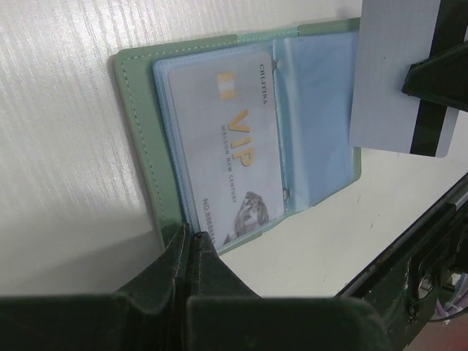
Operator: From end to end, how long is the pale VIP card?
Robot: I'd put the pale VIP card at 87 millimeters.
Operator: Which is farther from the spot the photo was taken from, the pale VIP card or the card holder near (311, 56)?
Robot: That's the card holder.
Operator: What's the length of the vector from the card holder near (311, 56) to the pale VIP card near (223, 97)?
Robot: Roughly 60 millimeters in a straight line.
